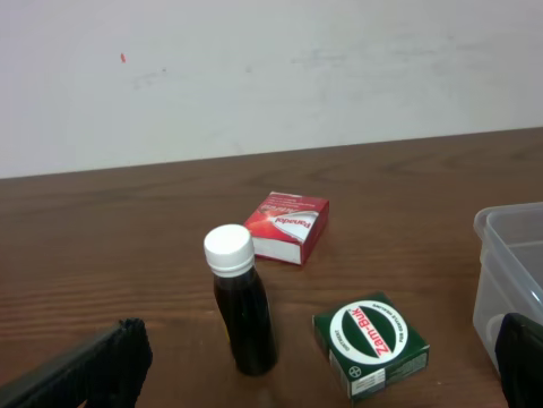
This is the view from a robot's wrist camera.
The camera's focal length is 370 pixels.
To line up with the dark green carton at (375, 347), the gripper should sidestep right.
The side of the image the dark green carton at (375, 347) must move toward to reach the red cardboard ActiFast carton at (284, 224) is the left.
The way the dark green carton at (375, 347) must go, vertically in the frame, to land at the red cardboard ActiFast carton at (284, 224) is up.
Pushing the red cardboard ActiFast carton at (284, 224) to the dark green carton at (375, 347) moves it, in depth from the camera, closer
